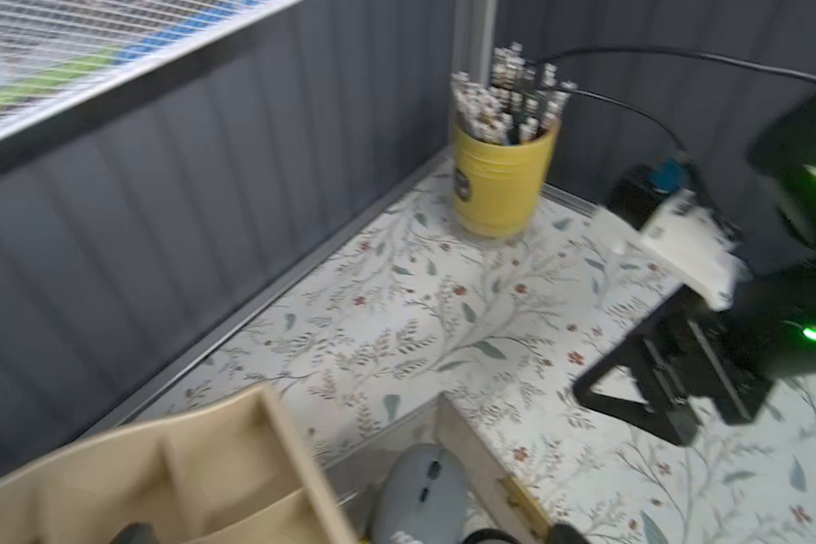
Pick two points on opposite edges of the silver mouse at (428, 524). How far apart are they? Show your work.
True span: about 6.1 cm
Opposite edges: (377, 499), (460, 540)
Span in pixels = sqrt((460 - 377)^2 + (540 - 499)^2) = 93 px
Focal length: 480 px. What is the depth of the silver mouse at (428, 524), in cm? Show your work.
Distance = focal length * true span / span in pixels = 480 * 6.1 / 93 = 31.5 cm
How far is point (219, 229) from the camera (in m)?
0.56
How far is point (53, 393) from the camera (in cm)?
50.1
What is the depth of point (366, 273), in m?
0.64
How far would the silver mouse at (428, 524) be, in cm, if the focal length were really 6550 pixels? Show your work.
Distance = focal length * true span / span in pixels = 6550 * 6.1 / 93 = 429.6 cm
